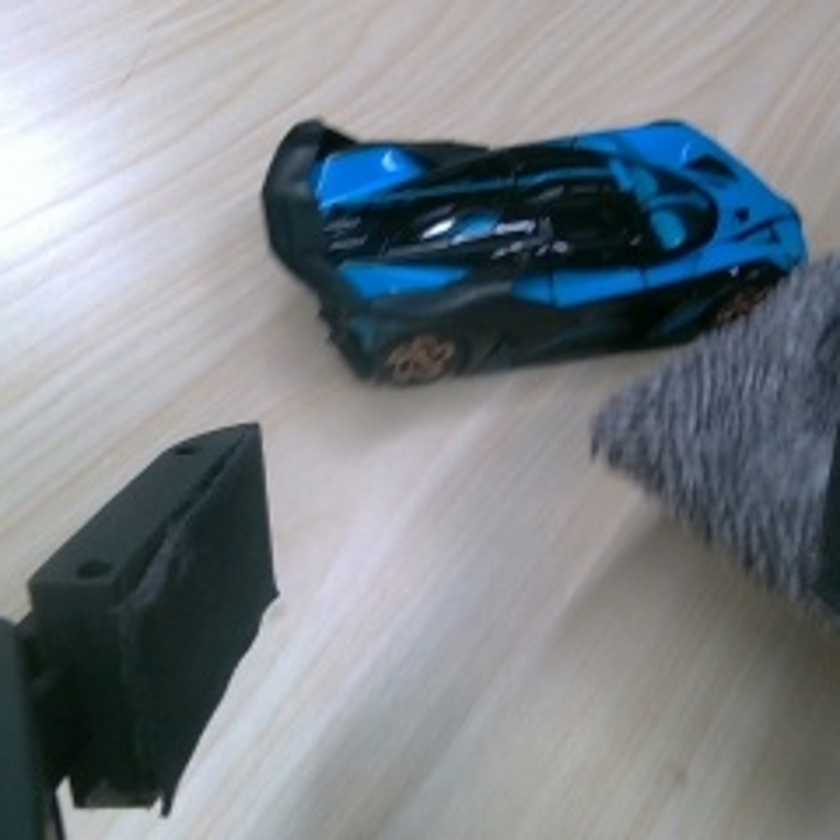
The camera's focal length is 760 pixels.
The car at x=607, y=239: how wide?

5.7 cm

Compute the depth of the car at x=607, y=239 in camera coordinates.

19.0 cm

